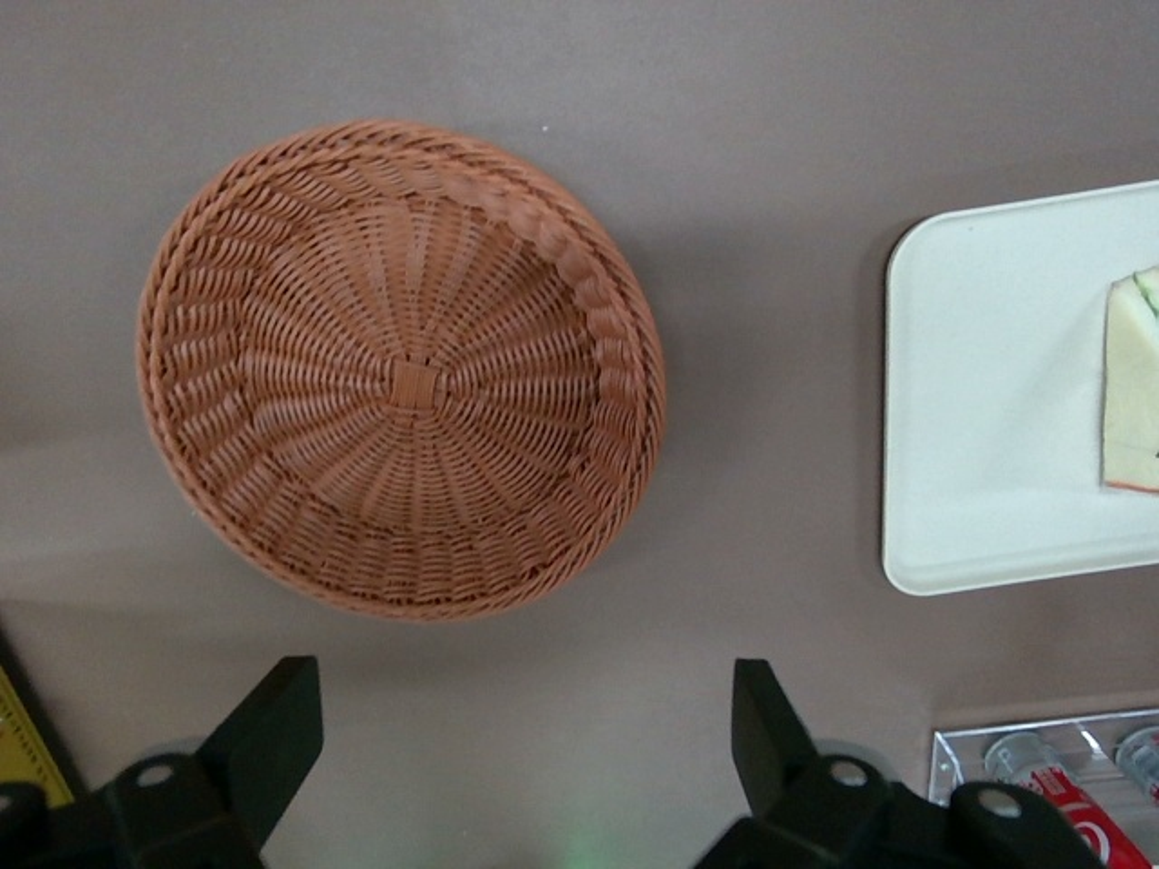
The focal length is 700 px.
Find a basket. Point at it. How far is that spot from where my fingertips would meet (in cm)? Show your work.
Where the fingertips would meet: pixel (532, 669), depth ≈ 16.3 cm
Basket: pixel (401, 362), depth ≈ 42.8 cm
Forward = object depth - fingertip depth = 42.8 - 16.3 = 26.5 cm
Right of the fingertips ≈ -10.0 cm
Down from the fingertips ≈ -10.2 cm
Straight-line distance = √(forward² + right² + down²) = √(26.5² + (-10.0)² + (-10.2)²) = 30.1 cm
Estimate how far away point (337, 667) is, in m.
0.533
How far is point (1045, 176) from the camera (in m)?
0.403
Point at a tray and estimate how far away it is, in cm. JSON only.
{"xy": [996, 496], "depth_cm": 48.5}
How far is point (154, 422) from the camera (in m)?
0.395
